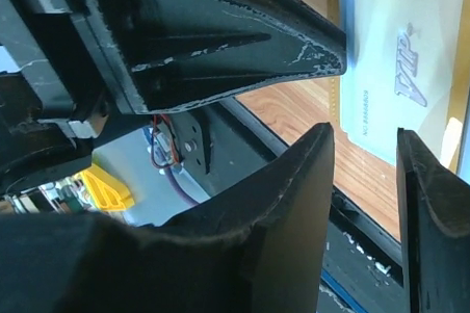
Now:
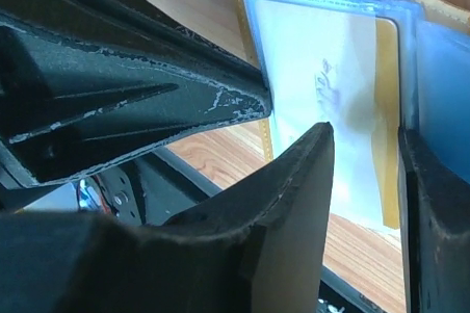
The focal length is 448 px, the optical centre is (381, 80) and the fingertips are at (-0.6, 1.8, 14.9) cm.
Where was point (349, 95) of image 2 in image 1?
[427, 57]
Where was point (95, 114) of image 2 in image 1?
[200, 54]
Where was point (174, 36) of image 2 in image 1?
out of view
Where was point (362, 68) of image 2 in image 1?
[443, 34]
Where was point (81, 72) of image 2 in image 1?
[192, 16]
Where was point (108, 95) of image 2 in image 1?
[212, 38]
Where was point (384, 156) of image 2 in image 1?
[446, 117]
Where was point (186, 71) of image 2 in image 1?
[281, 23]
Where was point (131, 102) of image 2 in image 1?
[230, 47]
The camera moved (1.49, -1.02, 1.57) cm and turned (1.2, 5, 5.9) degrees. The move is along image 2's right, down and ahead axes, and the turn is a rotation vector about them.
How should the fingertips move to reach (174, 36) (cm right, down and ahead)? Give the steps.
Match in image 1: out of view, so can't triangulate
Estimated depth ≈ 15.0 cm
Right of the camera = (x − centre x) × depth / focal length = (174 − 381) × 15.0 / 448 = -6.9 cm
Down from the camera = (y − centre y) × depth / focal length = (36 − 80) × 15.0 / 448 = -1.5 cm
Offset = (right, down, depth) − fingertips = (-6.9, -1.5, 15.0) − (-0.6, 1.8, 14.9) = (-6.3, -3.3, 0.1) cm
Would the fingertips close on that exact spot? no
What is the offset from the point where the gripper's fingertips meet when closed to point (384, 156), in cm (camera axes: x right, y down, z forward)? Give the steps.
Match in image 1: (446, 117)
Lens distortion: small
With the camera's turn undone = (446, 117) rotated by (-1.2, -5, -5.9) degrees = (411, 121)
Shift in y = 121 − 156 = -35 px
Pixels from centre = 121 − 80 = 41 px
Depth = (focal length × move down − pixels from centre × move ahead) / shift = (448 × (-1.02) − 41 × 1.57) / (-35) = (-456.96 − 64.37) / (-35) = -521.33 / (-35) = 14.9 cm
Right of the camera = (x − centre x) × depth / focal length = (384 − 381) × 14.9 / 448 = 0.1 cm
Down from the camera = (y − centre y) × depth / focal length = (156 − 80) × 14.9 / 448 = 2.5 cm
Offset = (right, down, depth) − fingertips = (0.1, 2.5, 14.9) − (-0.6, 1.8, 14.9) = (0.7, 0.7, 0.0) cm
Would the fingertips close on that exact spot? yes
